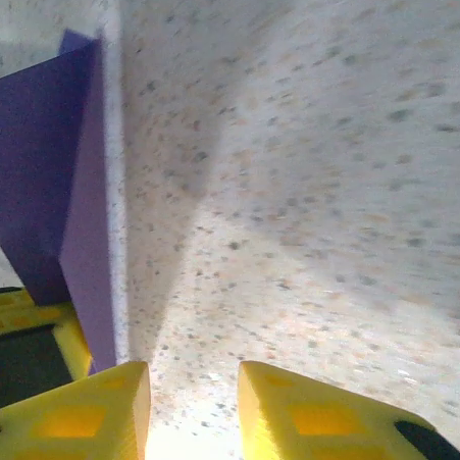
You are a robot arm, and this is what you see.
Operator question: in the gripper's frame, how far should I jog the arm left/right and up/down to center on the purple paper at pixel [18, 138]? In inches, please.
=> left: 2.7 in / up: 1.4 in
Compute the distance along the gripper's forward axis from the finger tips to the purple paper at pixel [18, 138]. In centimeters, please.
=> approximately 9.1 cm
